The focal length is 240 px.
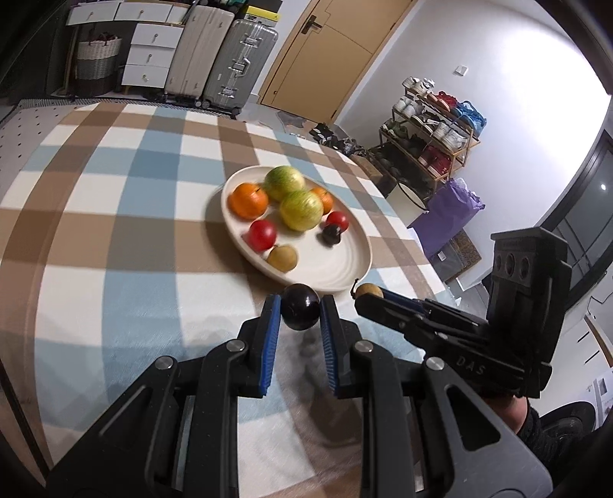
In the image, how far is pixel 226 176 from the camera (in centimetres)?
31.0

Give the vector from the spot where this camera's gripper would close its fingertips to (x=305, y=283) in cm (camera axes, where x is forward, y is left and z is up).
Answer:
(11.5, -0.6, -1.1)

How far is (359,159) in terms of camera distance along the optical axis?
1.642 metres

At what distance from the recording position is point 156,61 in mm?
1079

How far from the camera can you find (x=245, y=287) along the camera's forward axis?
0.212 metres

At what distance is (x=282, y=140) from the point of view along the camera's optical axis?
0.488 meters

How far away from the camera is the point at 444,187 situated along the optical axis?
128.4cm

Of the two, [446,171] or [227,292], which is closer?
[227,292]

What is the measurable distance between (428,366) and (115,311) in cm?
19.9

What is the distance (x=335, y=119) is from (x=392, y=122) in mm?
1120

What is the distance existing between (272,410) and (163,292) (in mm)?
129

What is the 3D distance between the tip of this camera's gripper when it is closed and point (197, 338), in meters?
0.094

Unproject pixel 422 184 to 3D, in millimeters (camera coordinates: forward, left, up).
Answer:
(1518, -886, 407)

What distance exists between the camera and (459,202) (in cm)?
116.2

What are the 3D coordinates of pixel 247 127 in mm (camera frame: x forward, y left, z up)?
(453, 112, 239)

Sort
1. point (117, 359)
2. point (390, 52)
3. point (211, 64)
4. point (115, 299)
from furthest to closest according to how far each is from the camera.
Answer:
point (390, 52)
point (211, 64)
point (115, 299)
point (117, 359)

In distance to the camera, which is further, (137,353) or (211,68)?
(211,68)

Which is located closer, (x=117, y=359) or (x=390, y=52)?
(x=117, y=359)

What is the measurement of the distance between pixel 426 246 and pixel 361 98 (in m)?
1.909

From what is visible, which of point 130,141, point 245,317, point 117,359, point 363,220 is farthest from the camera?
point 363,220

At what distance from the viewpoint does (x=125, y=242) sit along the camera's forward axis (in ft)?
0.570

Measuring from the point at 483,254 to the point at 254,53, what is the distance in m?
2.168

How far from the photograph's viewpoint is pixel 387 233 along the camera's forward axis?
0.431m

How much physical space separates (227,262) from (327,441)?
19.0 cm

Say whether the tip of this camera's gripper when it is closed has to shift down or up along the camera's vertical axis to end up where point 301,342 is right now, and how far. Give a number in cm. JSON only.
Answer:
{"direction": "down", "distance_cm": 5.8}

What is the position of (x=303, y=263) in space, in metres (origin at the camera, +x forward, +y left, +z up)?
(0.266, -0.004, -0.027)

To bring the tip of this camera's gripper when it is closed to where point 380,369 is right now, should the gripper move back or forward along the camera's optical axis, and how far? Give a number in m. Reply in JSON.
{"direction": "back", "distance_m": 0.067}
